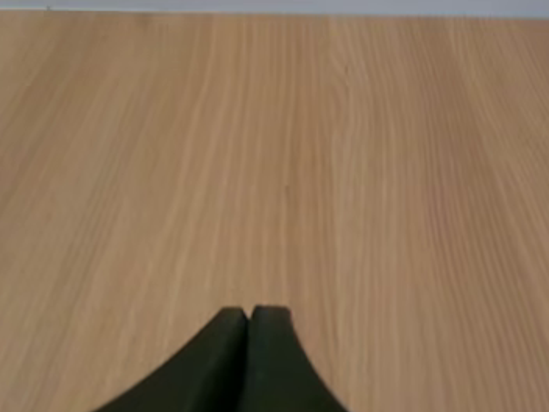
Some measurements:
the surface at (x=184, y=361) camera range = 9.2 centimeters
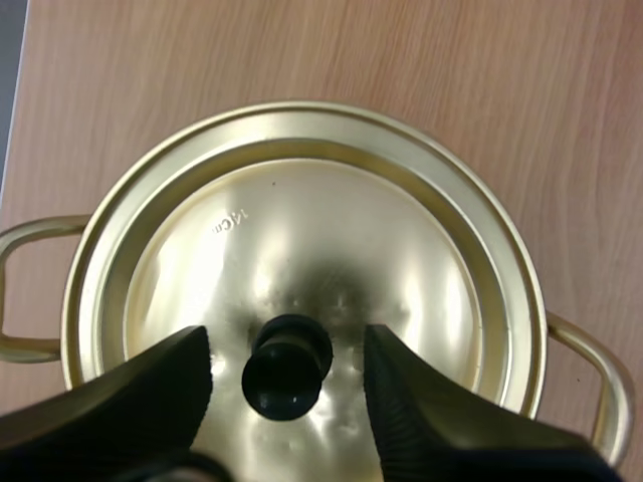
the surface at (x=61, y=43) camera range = 20.9 centimeters
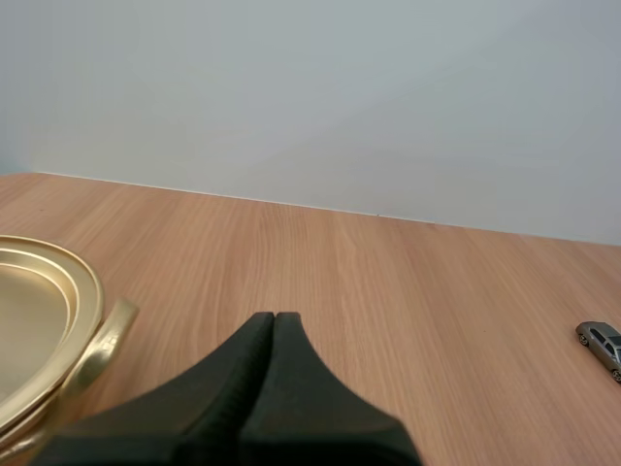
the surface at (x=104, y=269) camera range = 33.7 centimeters
